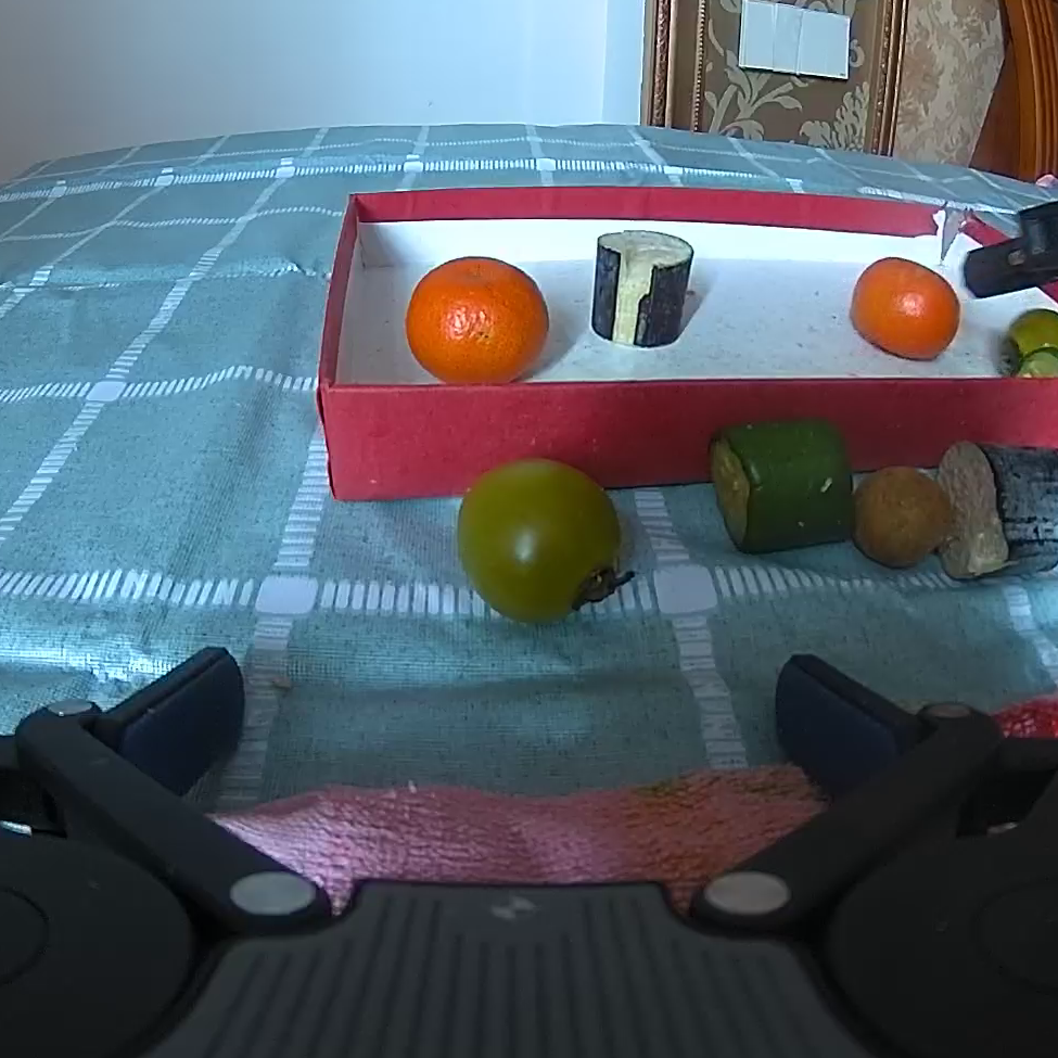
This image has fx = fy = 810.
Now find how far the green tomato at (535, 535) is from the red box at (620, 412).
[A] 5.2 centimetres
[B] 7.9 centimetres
A
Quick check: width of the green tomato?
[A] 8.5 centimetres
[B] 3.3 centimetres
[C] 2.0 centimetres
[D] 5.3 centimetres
B
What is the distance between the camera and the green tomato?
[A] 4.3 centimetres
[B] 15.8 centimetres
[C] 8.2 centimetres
B
